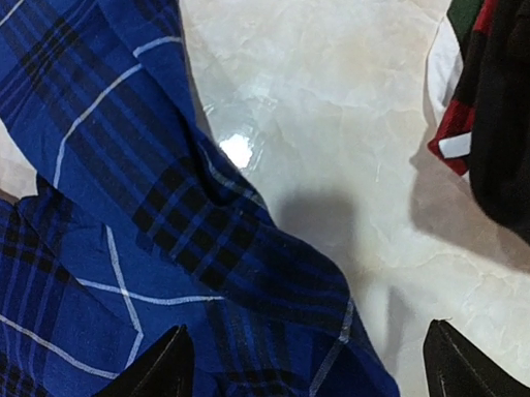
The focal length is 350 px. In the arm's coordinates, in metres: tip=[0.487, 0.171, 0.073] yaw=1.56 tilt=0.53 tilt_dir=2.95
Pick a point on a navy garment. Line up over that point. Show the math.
Navy garment: pixel (144, 237)
Spot straight below the gripper: (304, 329)
Offset right in the image ≈ -0.056 m
Offset up in the image ≈ 0.029 m
Image right, in the arm's axes = (cos(yaw), sin(yaw)) = (cos(1.56), sin(1.56)) = (0.011, 1.000)
Image up, in the arm's axes = (-sin(yaw), cos(yaw)) = (-1.000, 0.011)
Move = offset right * image right + offset up * image up = -0.056 * (0.011, 1.000) + 0.029 * (-1.000, 0.011) = (-0.030, -0.056) m
Goal = tip + move = (0.487, 0.171) + (-0.030, -0.056) = (0.457, 0.115) m
Distance to move = sqrt((-0.030)^2 + (-0.056)^2) = 0.064 m
Lined up before moving (within 0.02 m)? 0.064 >= 0.02, so no
